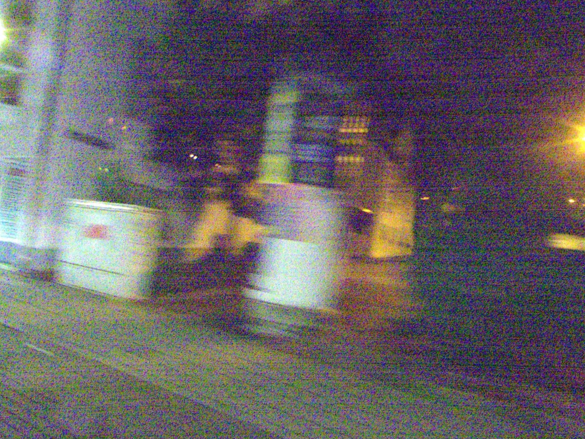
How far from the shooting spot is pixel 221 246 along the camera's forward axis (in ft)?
48.6

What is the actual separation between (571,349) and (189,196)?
9.07 metres

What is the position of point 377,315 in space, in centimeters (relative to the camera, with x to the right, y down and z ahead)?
(172, 184, 949)

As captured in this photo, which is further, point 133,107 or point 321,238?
point 133,107

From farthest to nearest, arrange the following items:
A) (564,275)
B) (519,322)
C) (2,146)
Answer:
(2,146) > (519,322) > (564,275)

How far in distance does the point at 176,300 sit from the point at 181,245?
4.63m

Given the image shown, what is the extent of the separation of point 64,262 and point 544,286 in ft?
27.9

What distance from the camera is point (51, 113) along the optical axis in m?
10.2

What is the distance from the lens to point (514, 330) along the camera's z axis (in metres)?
5.64

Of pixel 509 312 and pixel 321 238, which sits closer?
pixel 509 312

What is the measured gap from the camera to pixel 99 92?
11.0 m

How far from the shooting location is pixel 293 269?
7.45 metres

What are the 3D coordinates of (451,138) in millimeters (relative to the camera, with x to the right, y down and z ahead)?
(1938, -945, 5800)

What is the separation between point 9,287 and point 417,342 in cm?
710

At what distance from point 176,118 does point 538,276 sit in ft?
29.6

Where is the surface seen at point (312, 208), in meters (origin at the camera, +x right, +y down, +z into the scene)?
(0.32, -0.17, 7.54)

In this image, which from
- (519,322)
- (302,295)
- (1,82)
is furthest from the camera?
(1,82)

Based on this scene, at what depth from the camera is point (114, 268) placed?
28.4 ft

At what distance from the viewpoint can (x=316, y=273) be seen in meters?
7.55

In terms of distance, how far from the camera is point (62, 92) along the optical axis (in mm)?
10224

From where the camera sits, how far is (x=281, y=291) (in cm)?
747

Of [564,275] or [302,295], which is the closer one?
[564,275]

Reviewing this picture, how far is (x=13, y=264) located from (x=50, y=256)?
196 cm
